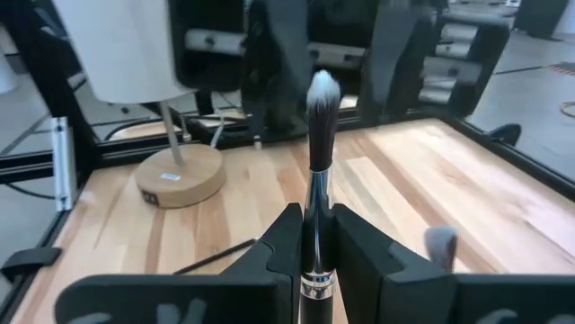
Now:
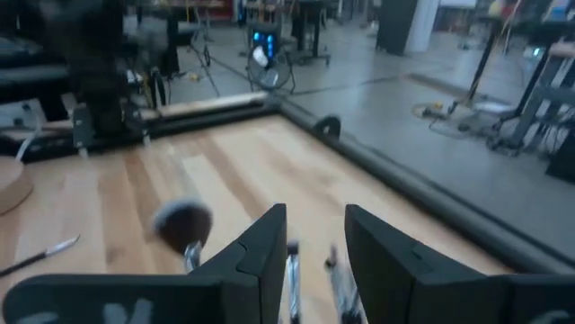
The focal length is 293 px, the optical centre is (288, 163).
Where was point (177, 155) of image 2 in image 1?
[341, 154]
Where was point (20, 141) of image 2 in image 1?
[212, 130]
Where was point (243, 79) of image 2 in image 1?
hidden
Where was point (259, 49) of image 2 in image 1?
hidden
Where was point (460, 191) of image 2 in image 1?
out of view
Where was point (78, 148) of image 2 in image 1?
[255, 139]
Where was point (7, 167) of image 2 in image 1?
[211, 155]
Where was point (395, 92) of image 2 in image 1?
[538, 85]
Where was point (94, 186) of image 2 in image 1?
[274, 179]
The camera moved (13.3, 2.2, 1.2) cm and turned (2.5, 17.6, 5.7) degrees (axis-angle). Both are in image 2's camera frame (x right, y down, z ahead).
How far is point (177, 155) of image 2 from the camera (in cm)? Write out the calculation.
Match in image 1: (341, 154)
Lens distortion: small
Corrected for the turn = (341, 154) rotated by (-2.5, -17.6, -5.7) degrees = (250, 166)
Disparity in x = 250 - 177 = 73 px
Pixels from centre = 250 - 288 = -38 px
Depth = (focal length * move right - pixels from centre * move ahead) / disparity = (293 * 13.3 - (-38) * 1.2) / 73 = (3896.9 - (-45.6)) / 73 = 3942.5 / 73 = 54.0 cm
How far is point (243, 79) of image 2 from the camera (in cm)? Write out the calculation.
Match in image 1: hidden, so can't triangulate
Depth by eye ~ 367.1 cm
